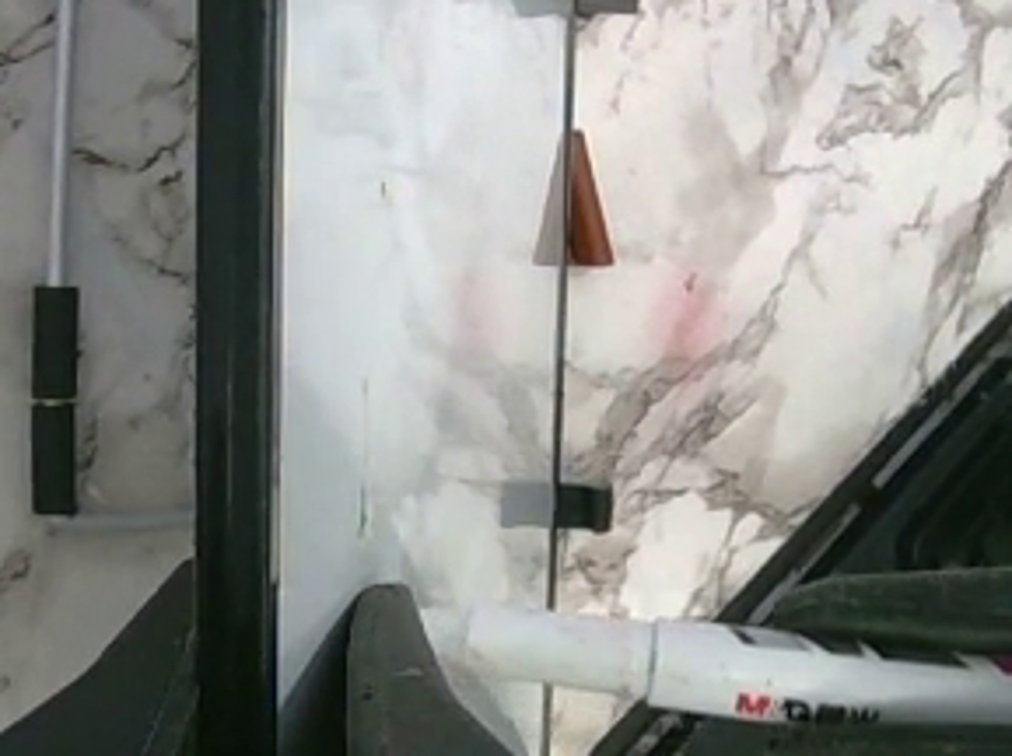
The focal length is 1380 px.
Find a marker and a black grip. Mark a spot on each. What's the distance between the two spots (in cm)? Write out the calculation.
Marker: at (702, 670), depth ≈ 15.0 cm
Black grip: at (50, 302), depth ≈ 31.5 cm
Offset in the image plane ≈ 12.0 cm
Depth offset = 31.5 - 15.0 = 16.5 cm
Distance = sqrt(offset in the image plane^2 + depth offset^2) = sqrt(12.0^2 + 16.5^2) = 20.4 cm
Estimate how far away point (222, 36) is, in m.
0.100
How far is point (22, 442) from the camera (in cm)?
32.2
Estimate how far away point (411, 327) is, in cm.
16.3
